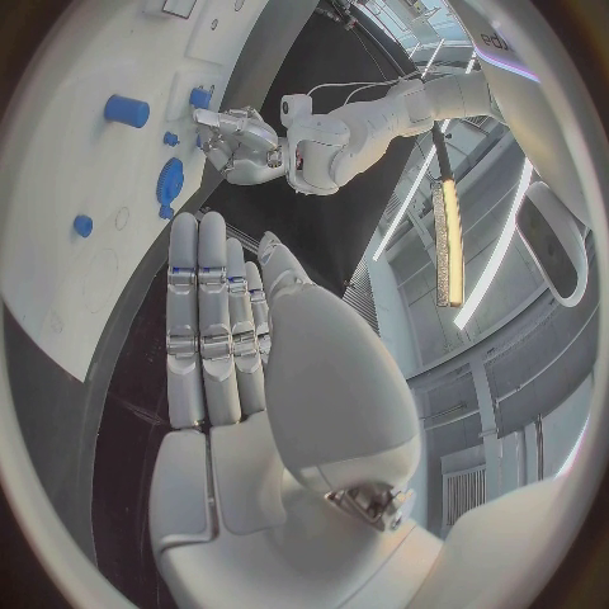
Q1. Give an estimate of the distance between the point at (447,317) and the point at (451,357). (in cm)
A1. 74.6 cm.

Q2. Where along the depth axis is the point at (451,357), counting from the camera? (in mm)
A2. 1464 mm.

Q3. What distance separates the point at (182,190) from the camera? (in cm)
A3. 26.9 cm.

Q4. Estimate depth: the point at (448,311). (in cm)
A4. 195.7 cm.

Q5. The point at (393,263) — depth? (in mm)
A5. 2876 mm.

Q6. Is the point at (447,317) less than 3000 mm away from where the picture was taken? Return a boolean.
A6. True

